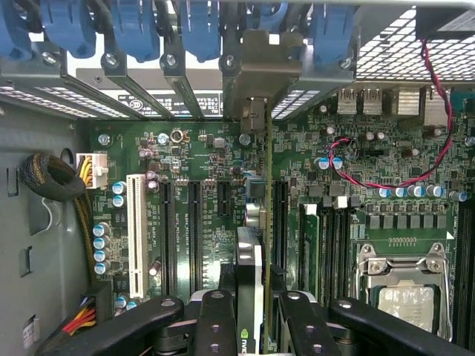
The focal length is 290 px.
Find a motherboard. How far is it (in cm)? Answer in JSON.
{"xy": [187, 181], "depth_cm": 21.1}
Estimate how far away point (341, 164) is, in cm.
21.3
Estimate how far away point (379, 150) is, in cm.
21.3
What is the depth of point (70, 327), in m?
0.172
